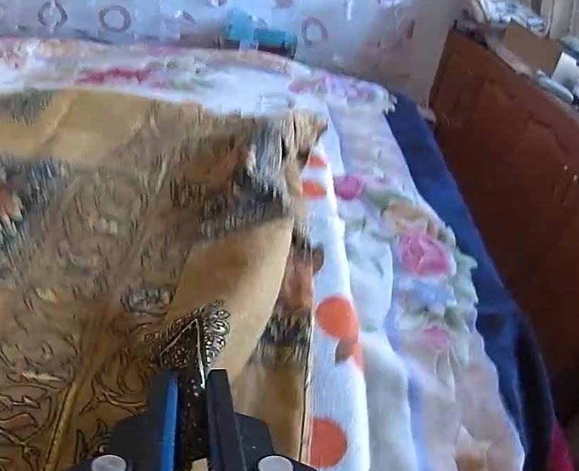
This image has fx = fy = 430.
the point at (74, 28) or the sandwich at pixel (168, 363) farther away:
not in this picture
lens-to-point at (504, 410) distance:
50.5 cm
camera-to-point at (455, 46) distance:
177.3 cm
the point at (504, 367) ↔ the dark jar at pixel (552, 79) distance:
not in frame
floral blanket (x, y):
(395, 300)
